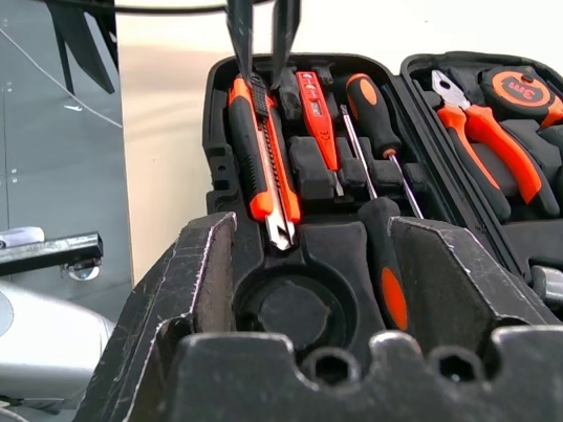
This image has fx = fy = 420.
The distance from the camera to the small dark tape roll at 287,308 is 19.9 cm.
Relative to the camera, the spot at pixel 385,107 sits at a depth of 29.5 cm.
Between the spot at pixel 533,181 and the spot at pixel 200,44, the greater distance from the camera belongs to the spot at pixel 200,44.
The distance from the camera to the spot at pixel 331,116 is 29.5 cm.
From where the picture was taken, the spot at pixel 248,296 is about 20.0 cm away.
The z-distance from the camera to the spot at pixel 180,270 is 7.1 cm.
